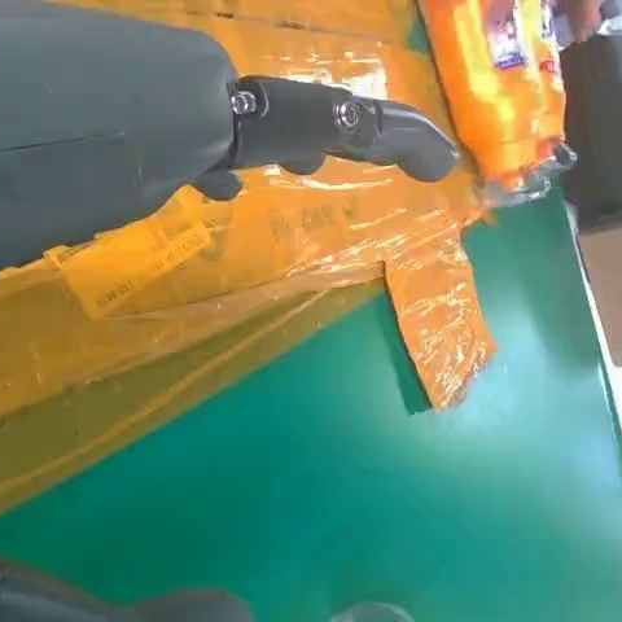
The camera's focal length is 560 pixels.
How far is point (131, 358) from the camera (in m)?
0.236
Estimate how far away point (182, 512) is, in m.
0.245
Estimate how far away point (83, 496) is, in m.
0.214
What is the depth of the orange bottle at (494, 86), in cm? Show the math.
Physical span ≈ 8.3 cm
Edges: (448, 99), (538, 75)
Span in pixels = √((538 - 448)² + (99 - 75)²) = 93 px
Distance from the camera = focal length · physical span / span in pixels = 560 · 8.3 / 93 = 50.0 cm
